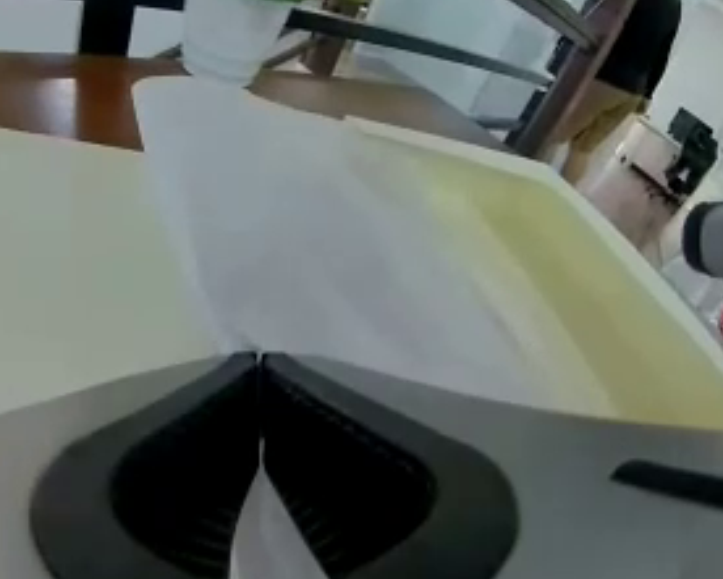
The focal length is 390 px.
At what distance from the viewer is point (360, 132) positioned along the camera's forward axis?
0.855ft

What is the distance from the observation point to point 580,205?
324 mm

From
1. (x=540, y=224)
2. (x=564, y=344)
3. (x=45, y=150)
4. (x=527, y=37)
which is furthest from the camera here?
(x=527, y=37)

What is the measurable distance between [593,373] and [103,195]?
0.34m

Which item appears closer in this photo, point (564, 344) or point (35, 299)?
point (35, 299)

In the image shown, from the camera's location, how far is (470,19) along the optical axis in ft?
9.74

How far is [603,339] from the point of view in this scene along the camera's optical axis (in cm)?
29.2

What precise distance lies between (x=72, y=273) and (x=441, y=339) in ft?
0.62

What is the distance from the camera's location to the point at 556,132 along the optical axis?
1.49 m

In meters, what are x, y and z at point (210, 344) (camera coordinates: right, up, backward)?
(-0.063, -0.026, -0.167)

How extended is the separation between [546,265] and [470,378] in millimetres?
158

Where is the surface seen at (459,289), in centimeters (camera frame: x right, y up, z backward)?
(6.3, -0.1, -26.5)

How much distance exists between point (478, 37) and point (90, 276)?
3726mm

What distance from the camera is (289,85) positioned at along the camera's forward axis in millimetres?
402

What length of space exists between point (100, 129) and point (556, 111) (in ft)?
5.12

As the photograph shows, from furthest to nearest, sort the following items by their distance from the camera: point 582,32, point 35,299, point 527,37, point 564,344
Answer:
point 527,37 > point 582,32 > point 564,344 > point 35,299

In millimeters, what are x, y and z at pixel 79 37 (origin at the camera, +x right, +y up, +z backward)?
(-293, 255, -288)

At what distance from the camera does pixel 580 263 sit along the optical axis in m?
0.31

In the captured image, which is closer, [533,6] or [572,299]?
[572,299]

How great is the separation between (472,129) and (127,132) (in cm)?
50.1

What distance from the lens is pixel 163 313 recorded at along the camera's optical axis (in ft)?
0.54

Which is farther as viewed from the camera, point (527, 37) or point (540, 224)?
point (527, 37)

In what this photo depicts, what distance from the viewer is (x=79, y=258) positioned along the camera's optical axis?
15.4 centimetres
